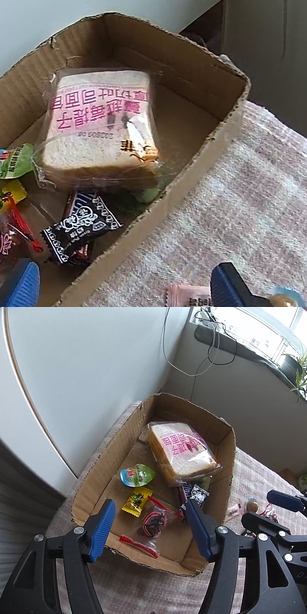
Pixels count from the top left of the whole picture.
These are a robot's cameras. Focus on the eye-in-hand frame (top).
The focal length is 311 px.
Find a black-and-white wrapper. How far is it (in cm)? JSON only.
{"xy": [80, 228], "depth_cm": 19.9}
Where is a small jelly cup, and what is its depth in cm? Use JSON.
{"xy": [286, 303], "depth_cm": 17.5}
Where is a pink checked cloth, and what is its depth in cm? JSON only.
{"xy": [296, 195], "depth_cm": 21.8}
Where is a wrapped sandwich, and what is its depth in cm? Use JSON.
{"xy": [100, 124], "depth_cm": 21.1}
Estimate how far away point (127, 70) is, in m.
0.253
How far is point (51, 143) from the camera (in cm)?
21.5
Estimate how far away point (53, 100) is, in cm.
23.0
